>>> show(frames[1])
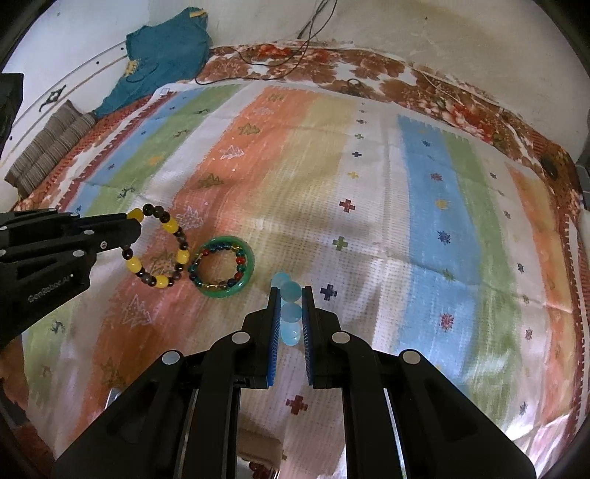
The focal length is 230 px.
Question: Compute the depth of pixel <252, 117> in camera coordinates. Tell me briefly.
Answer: It's about 38.3 cm away.

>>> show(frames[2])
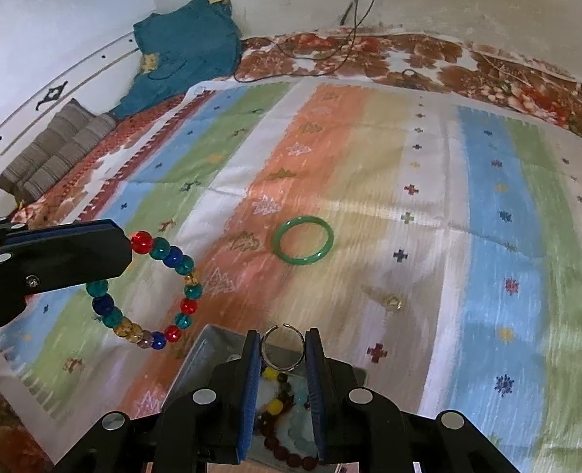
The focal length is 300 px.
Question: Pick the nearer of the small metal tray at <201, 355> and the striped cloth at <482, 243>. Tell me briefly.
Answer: It looks like the small metal tray is nearer.

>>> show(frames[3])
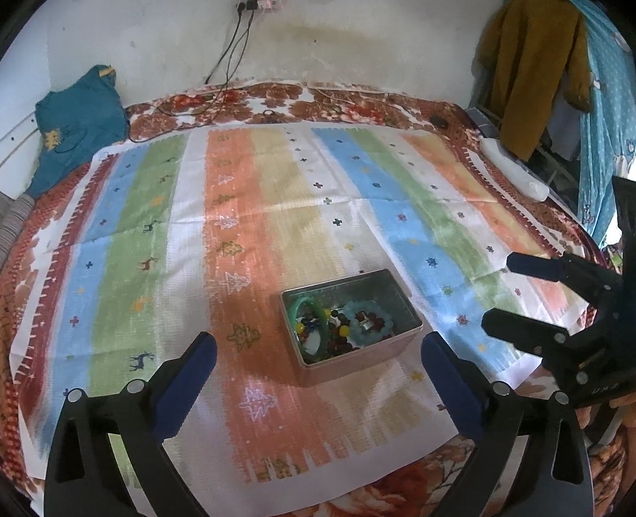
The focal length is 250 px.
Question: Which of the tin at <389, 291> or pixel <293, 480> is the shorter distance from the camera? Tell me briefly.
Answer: It looks like pixel <293, 480> is nearer.

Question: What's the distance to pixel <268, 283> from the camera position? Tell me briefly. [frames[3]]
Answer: Looks like 34.9 cm.

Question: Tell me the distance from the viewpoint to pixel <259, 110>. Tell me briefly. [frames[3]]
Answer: 76.1 cm or so.

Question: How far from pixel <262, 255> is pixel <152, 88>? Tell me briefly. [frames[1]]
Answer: That's roughly 73.2 cm.

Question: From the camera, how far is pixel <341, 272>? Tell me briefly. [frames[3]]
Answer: Close to 37.9 cm.

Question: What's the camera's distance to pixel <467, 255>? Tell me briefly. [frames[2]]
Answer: It's about 30.3 cm away.

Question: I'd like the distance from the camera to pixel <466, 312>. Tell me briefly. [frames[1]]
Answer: 20.1 cm, roughly.

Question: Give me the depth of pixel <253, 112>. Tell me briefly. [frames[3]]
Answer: Its depth is about 74.5 cm.

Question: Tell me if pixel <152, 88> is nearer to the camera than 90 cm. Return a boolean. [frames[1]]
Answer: true

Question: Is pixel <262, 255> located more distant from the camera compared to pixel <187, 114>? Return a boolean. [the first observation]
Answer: false

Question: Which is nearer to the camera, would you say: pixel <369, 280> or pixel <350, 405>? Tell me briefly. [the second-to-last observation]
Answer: Looks like pixel <350, 405>.

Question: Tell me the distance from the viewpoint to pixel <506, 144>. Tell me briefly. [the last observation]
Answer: Estimated at 80.6 cm.

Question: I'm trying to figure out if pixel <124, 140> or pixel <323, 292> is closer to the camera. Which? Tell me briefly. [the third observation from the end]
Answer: Pixel <323, 292> is nearer.

